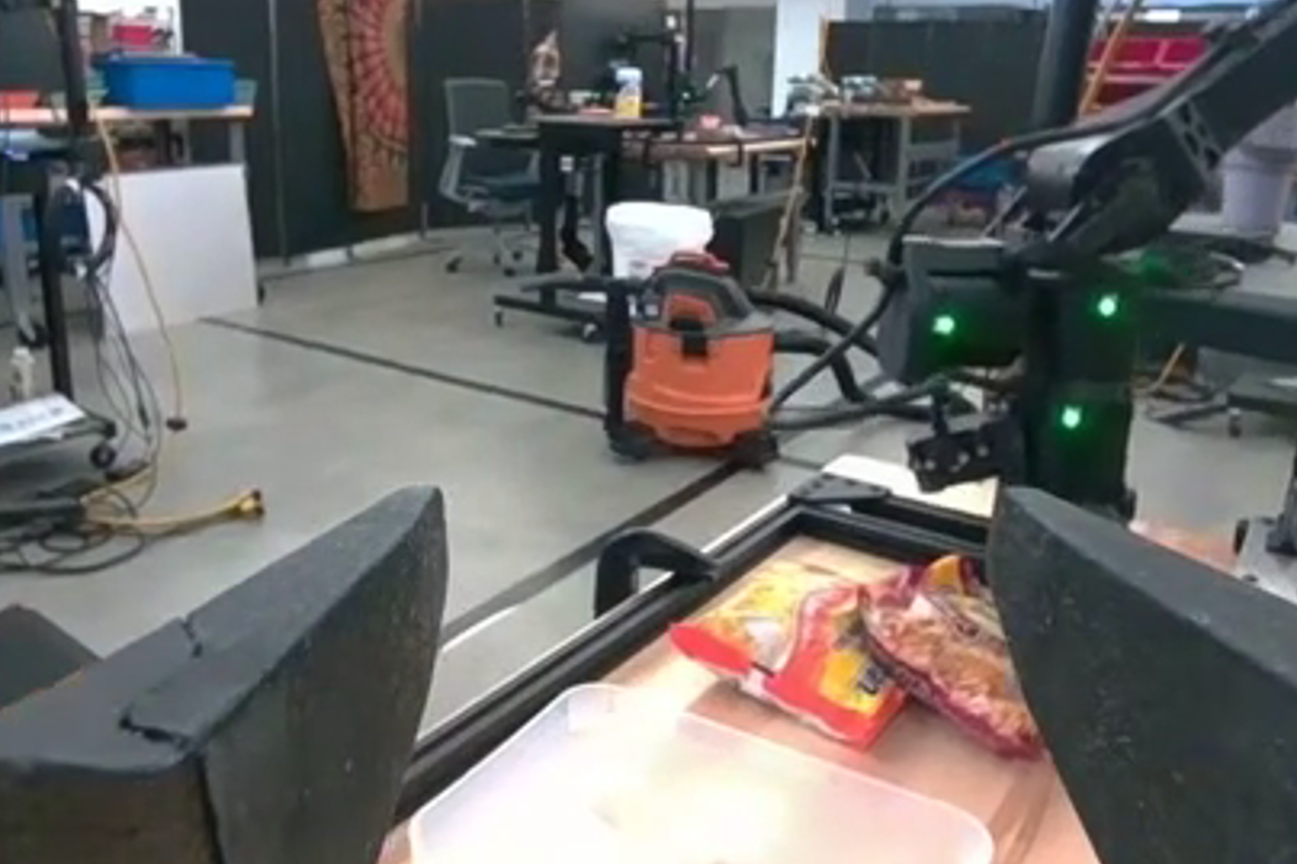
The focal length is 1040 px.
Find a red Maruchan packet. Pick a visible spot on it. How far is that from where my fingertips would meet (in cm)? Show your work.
Where the fingertips would meet: at (724, 532), depth ≈ 11.0 cm
Red Maruchan packet: at (772, 640), depth ≈ 56.2 cm
Ahead = object depth − fingertip depth = 56.2 − 11.0 = 45.2 cm
Right of the fingertips ≈ 6.8 cm
Down from the fingertips ≈ 13.8 cm
Distance = √(ahead² + right² + down²) = √(45.2² + 6.8² + 13.8²) = 47.7 cm
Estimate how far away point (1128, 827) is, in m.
0.082
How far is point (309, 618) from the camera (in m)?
0.075
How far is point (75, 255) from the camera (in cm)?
340.4
